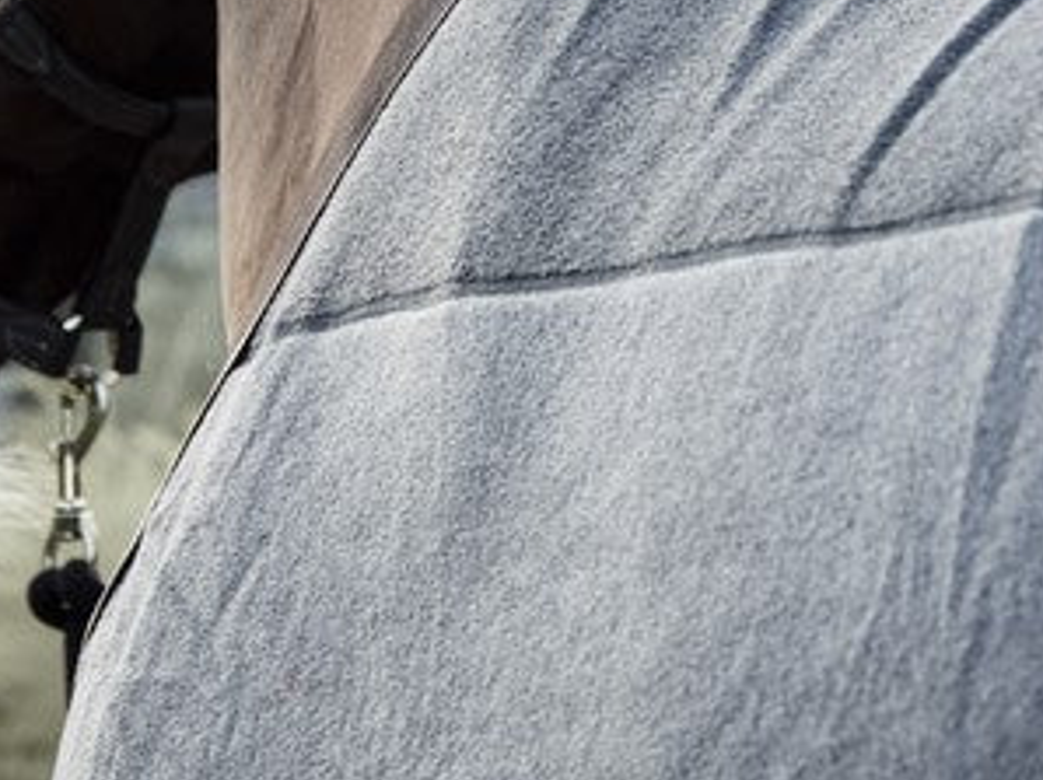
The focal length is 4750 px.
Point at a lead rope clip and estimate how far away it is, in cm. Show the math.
Position in the image: (71, 512)
Opposite edges: (68, 694), (85, 362)
Span in the image = sqrt((85 - 68)^2 + (694 - 362)^2) = 332 px
Actual span: about 16.3 cm
Distance from the camera = focal length * actual span / span in the image = 4750 * 16.3 / 332 = 233.2 cm
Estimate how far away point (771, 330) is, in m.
1.546
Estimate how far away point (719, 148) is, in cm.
161.2
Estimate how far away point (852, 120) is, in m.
1.567
